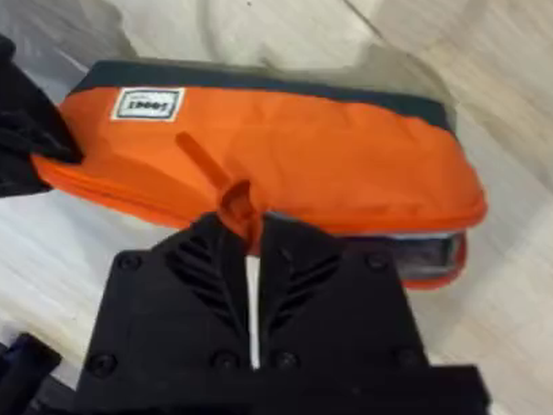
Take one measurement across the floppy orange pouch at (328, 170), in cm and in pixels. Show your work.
Physical size ~ 21.9 cm
Edges: (63, 104), (485, 209)
Size in the image = sqrt((485 - 63)**2 + (209 - 104)**2) = 435 px
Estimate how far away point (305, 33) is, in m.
0.264
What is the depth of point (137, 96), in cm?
26.2
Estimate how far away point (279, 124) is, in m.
0.227
